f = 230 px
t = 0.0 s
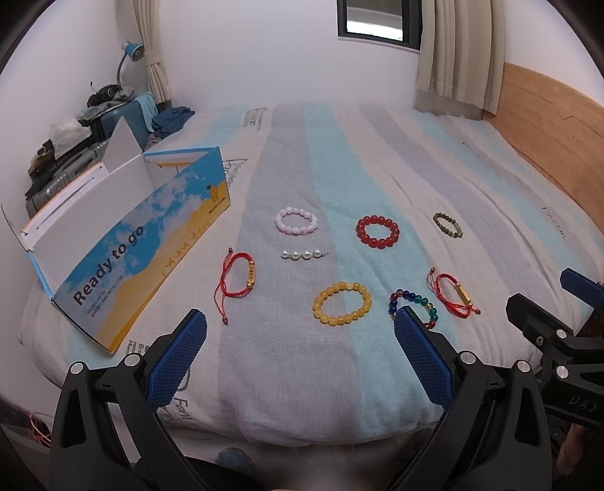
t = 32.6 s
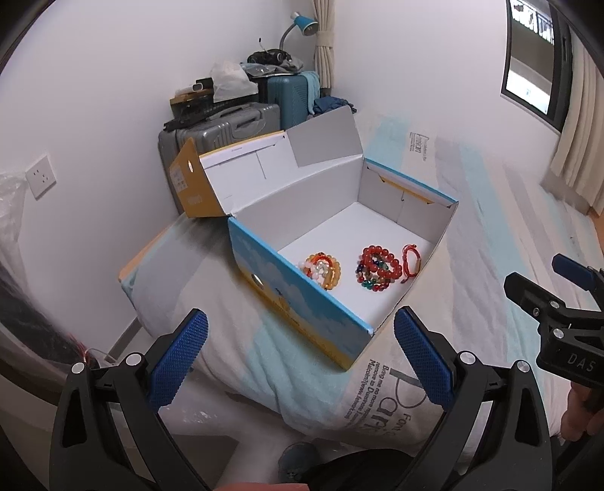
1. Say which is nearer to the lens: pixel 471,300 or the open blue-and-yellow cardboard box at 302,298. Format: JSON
{"estimate": "open blue-and-yellow cardboard box at 302,298"}
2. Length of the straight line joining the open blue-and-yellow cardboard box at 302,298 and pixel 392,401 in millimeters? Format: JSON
{"estimate_mm": 188}
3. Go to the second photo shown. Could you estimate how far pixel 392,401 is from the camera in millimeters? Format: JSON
{"estimate_mm": 239}
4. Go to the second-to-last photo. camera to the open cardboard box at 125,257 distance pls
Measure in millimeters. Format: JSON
{"estimate_mm": 220}
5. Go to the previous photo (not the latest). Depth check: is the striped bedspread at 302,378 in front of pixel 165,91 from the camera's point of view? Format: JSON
{"estimate": true}
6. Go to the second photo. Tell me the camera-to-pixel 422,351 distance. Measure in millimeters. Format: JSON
{"estimate_mm": 78}
